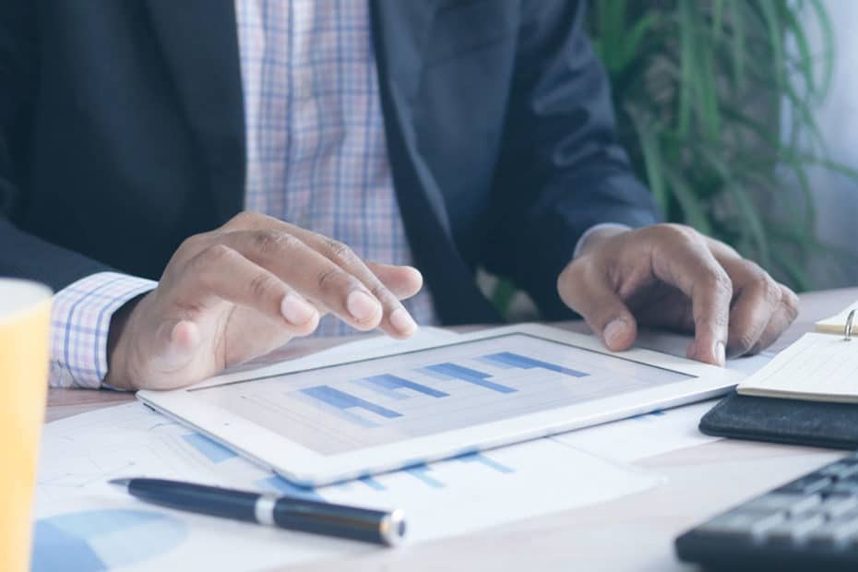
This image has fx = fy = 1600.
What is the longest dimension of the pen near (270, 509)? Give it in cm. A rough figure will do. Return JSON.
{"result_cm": 11}
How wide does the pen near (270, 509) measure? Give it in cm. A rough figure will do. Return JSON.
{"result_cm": 1}
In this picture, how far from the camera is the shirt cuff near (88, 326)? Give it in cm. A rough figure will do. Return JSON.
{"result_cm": 87}
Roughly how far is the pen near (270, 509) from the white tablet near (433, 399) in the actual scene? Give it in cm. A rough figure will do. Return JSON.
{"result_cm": 17}
